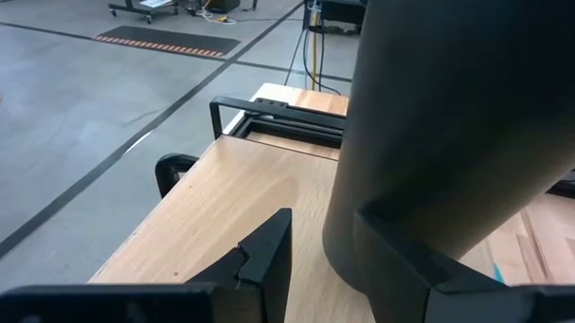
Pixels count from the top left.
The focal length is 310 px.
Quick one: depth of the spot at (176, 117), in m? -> Roughly 2.084 metres.
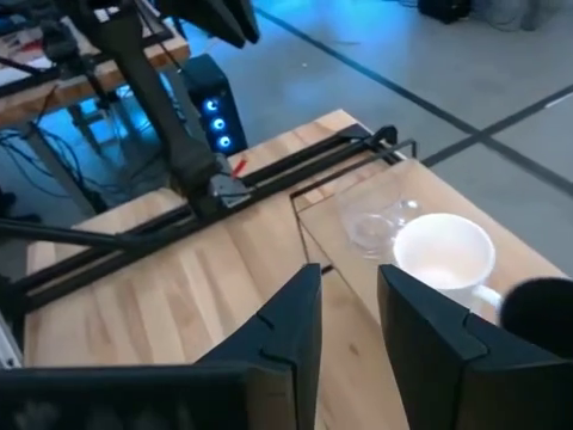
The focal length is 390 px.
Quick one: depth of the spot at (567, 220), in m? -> Roughly 1.642 metres.
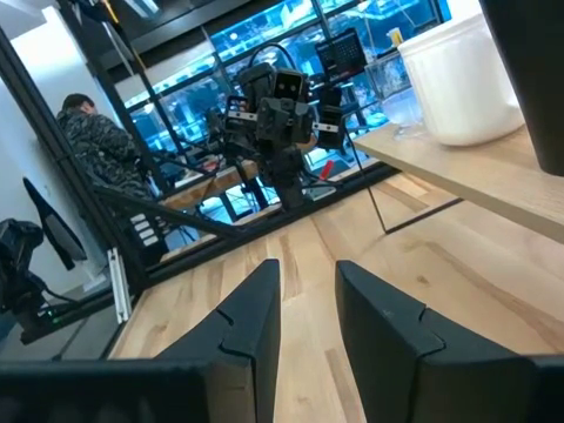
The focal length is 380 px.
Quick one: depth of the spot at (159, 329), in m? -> Roughly 0.595 metres.
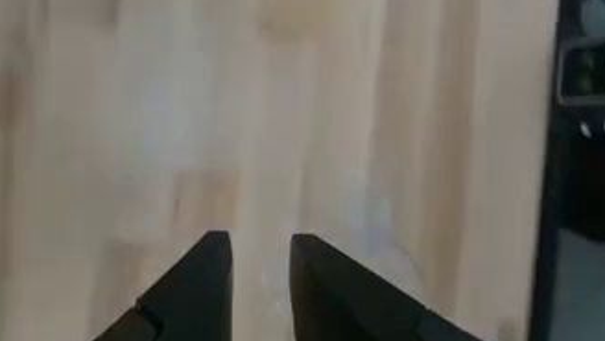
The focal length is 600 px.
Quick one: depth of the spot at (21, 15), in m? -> Roughly 0.335 metres.
